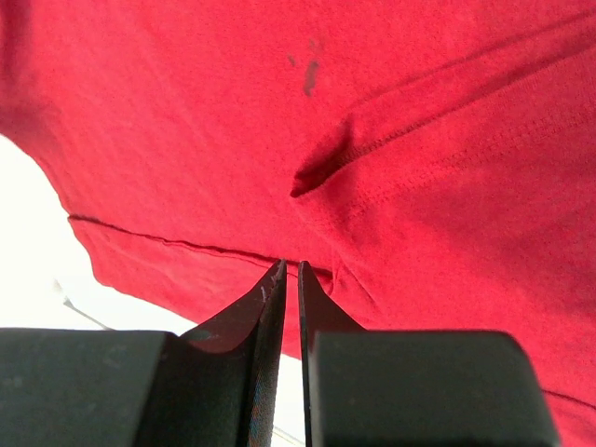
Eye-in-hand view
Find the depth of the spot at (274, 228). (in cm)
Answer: Approximately 24.8 centimeters
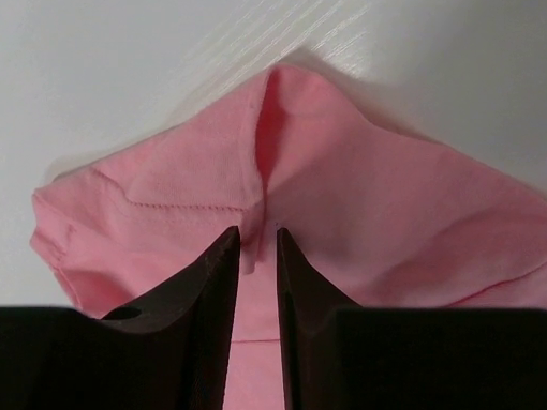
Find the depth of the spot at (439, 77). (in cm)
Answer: Approximately 10.9 centimeters
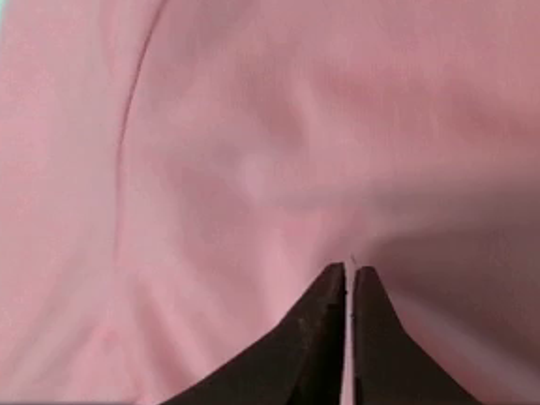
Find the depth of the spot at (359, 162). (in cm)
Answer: Approximately 15.2 centimeters
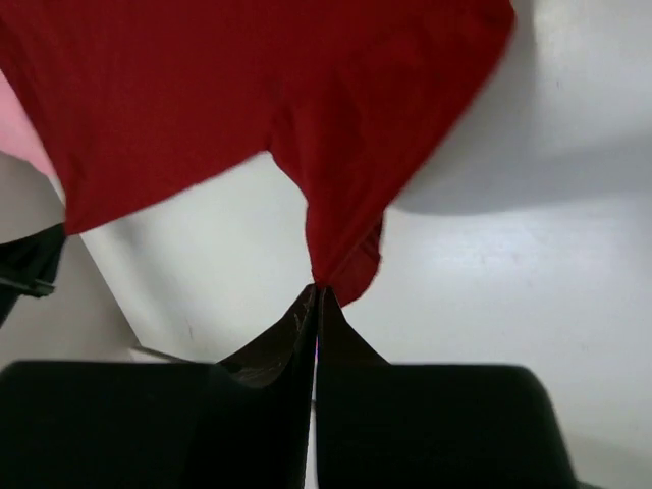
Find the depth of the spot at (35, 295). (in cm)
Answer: Approximately 51.3 centimeters
